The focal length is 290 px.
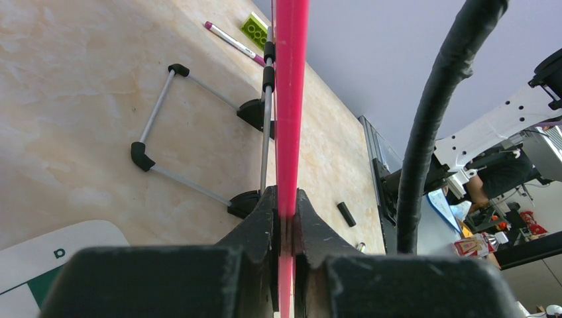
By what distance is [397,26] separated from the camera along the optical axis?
0.741 m

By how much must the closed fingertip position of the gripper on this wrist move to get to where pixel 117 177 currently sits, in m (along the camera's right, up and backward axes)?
(-0.128, 0.005, -0.068)

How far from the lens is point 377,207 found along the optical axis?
1.954ft

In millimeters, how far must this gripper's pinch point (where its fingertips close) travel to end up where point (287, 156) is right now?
66

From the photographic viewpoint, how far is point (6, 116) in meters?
0.184

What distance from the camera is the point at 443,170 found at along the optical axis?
1.864 feet

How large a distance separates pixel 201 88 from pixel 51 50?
0.502 feet

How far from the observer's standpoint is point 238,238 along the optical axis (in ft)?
0.292

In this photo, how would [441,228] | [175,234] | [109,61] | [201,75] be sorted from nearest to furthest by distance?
1. [175,234]
2. [109,61]
3. [201,75]
4. [441,228]

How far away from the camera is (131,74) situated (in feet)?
0.926

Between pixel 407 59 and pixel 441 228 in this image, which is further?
pixel 441 228

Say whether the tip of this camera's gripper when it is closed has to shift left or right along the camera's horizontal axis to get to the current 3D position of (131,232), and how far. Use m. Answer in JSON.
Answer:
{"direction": "left", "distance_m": 0.111}

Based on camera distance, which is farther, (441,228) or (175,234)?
(441,228)

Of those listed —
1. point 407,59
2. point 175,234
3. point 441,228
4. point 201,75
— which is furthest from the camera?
point 441,228

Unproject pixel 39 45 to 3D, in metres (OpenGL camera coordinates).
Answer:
(-0.197, 0.091, -0.226)

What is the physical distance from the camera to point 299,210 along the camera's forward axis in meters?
0.119

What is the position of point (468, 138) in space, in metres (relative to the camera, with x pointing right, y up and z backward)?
(0.345, 0.038, -0.537)

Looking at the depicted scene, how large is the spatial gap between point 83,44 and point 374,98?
0.770 meters

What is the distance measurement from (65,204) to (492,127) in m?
0.611

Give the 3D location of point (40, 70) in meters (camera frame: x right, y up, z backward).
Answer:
(-0.187, 0.067, -0.216)

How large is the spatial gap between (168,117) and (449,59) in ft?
0.880

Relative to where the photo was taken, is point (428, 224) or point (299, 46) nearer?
point (299, 46)

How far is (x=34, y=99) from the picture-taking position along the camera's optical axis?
201mm

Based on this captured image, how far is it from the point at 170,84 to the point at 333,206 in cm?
28.9

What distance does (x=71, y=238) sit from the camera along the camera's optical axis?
6.88 inches

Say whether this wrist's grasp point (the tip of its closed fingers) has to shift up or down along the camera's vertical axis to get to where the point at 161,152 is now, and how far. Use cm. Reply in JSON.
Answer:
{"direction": "up", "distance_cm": 2.5}

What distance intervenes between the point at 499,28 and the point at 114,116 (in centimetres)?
88.6
